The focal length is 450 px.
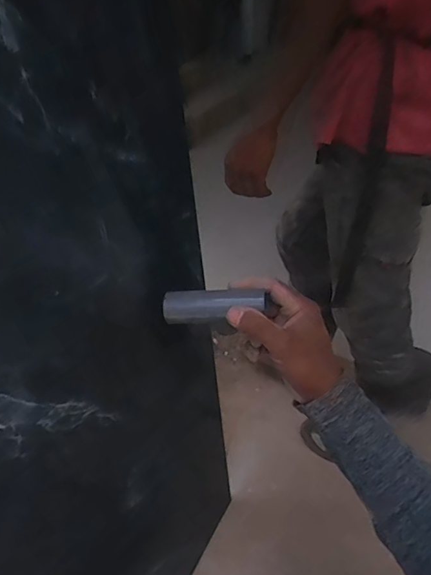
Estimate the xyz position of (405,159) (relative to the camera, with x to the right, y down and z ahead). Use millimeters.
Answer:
(244, -165, 588)

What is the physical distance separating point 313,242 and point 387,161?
1.261 feet

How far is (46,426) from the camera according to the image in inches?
18.22

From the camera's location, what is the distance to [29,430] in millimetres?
442

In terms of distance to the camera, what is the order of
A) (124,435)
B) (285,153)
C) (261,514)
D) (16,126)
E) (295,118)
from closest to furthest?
(16,126), (124,435), (295,118), (285,153), (261,514)

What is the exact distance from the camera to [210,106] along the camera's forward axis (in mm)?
950

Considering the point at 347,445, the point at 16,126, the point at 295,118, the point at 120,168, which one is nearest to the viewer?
the point at 16,126

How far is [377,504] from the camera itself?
0.420 meters

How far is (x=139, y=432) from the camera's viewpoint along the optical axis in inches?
24.86

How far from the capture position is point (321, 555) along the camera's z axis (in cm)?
89.9

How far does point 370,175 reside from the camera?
0.630 metres

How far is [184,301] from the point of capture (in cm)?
45.1

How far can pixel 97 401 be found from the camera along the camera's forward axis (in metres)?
0.523

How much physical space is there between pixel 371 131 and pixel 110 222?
33.9cm

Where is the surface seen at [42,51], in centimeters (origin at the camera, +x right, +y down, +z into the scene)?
(-14.4, -19.6, 38.5)

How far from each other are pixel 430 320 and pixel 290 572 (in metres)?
0.654

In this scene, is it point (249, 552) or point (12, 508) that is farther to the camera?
point (249, 552)

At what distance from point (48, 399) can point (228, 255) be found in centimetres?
78.4

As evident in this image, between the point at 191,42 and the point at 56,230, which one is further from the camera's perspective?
the point at 191,42

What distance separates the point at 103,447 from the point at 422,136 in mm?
609

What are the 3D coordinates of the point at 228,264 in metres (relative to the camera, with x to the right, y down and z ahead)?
(0.035, -0.061, 1.200)

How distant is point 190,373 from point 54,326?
14.97 inches

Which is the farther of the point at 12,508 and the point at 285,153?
the point at 285,153
